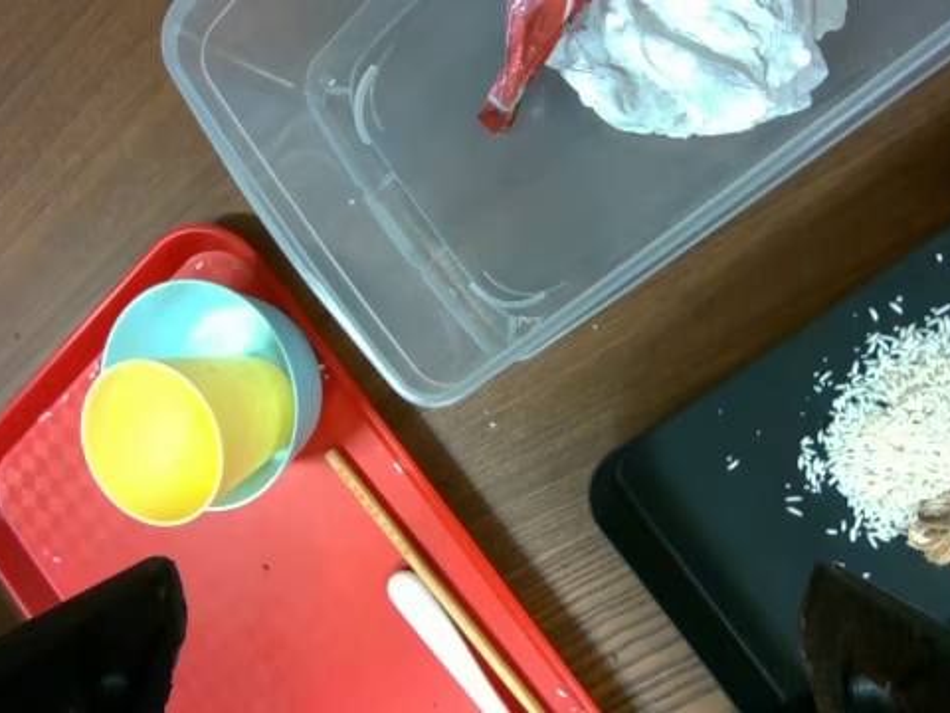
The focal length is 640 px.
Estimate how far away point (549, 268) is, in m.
0.319
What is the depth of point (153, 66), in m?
0.368
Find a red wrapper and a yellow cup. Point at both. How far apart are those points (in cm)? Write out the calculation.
Red wrapper: at (529, 36), depth ≈ 28.2 cm
Yellow cup: at (187, 416), depth ≈ 29.5 cm
Difference across the image ≈ 23.1 cm
Depth difference = 29.5 - 28.2 = 1.3 cm
Distance = √(difference across the image² + depth difference²) = √(23.1² + 1.3²) = 23.1 cm
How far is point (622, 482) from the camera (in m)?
0.322
